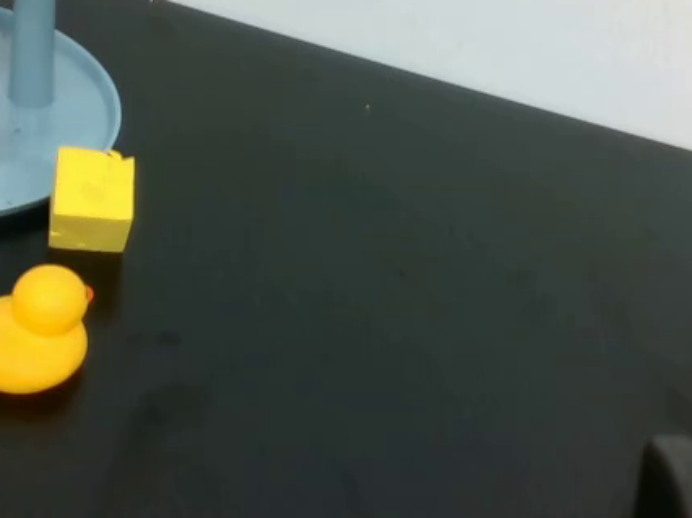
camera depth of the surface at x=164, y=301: 36.4cm
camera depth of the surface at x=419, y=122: 49.8cm
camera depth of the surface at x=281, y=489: 32.2cm
